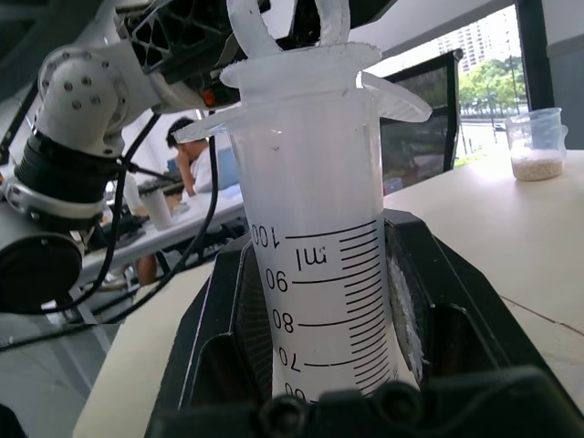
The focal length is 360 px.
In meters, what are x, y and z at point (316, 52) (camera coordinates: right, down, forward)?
(0.005, -0.031, 0.068)

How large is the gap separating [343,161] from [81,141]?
0.690 feet

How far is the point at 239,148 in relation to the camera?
7.8cm

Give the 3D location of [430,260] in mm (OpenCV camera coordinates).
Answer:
(27, 8, 68)

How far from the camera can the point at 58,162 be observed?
23.0 cm

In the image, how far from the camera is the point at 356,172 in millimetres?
76

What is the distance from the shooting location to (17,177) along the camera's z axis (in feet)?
0.798

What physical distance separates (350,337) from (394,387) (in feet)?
0.080

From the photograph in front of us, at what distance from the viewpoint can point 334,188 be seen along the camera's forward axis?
0.074 m

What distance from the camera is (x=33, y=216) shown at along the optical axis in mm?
246

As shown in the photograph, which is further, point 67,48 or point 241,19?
point 67,48

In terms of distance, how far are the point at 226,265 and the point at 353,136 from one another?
0.039 metres

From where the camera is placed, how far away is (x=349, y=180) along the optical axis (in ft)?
0.246

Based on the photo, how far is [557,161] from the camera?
542 millimetres

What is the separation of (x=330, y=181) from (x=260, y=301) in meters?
0.031

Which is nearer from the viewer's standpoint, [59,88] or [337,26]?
[337,26]

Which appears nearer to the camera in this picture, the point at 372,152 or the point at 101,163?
the point at 372,152

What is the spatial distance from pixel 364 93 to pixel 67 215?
252mm

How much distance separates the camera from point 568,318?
275mm

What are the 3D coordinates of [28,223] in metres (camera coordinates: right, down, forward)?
(-0.178, 0.003, 0.245)
